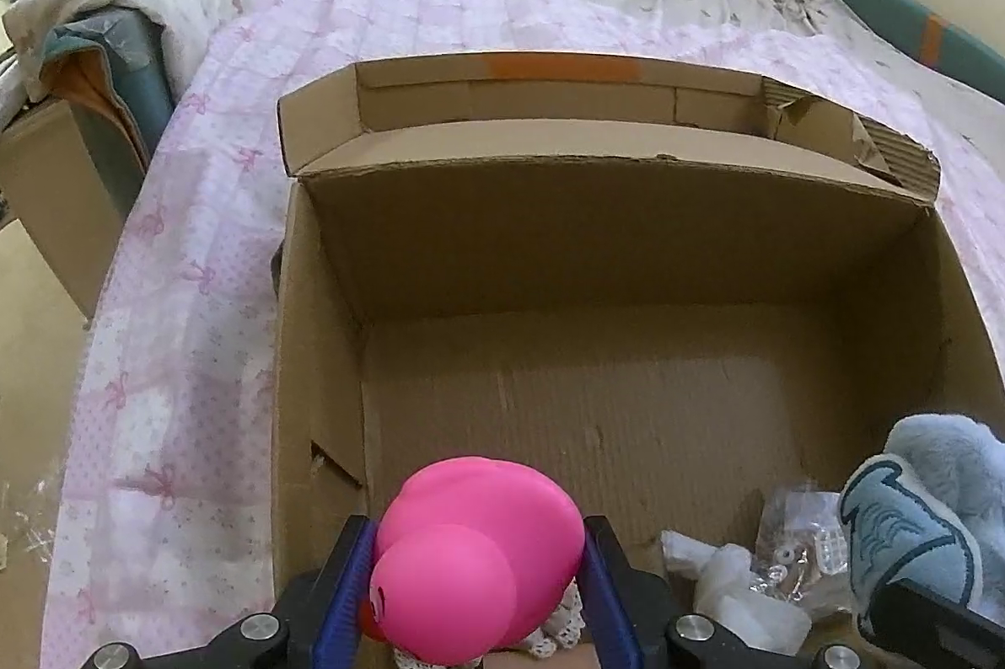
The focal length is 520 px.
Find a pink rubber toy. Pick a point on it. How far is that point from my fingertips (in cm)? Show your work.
Where the fingertips would meet: at (475, 526), depth ≈ 13.1 cm
Pink rubber toy: at (480, 542), depth ≈ 9.6 cm
Forward = object depth − fingertip depth = 9.6 − 13.1 = -3.5 cm
Right of the fingertips ≈ 0.1 cm
Down from the fingertips ≈ -0.6 cm
Distance = √(forward² + right² + down²) = √((-3.5)² + 0.1² + (-0.6)²) = 3.6 cm
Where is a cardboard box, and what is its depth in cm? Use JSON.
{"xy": [615, 275], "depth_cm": 22.7}
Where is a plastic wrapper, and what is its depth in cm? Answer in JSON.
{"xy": [803, 542], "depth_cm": 18.2}
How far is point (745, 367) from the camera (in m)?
0.25
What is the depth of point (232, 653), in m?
0.07
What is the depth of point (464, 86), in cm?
29.2
